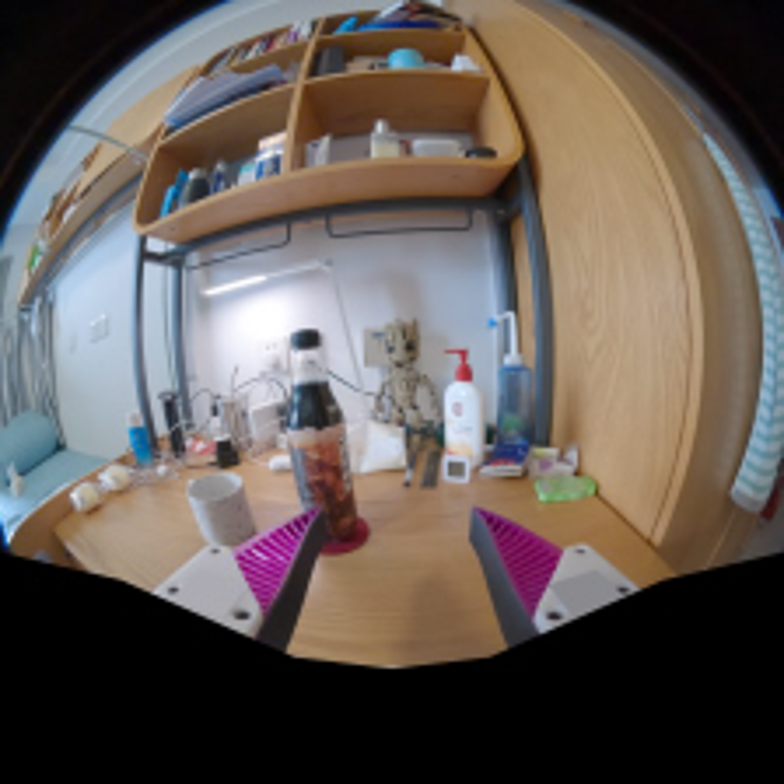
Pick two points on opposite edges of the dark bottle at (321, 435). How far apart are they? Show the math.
Actual size ~ 5.9 cm
Opposite edges: (287, 440), (343, 433)
Size in pixels = sqrt((343 - 287)**2 + (440 - 433)**2) = 56 px
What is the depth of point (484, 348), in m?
0.714
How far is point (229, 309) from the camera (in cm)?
70.9
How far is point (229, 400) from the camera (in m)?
0.604
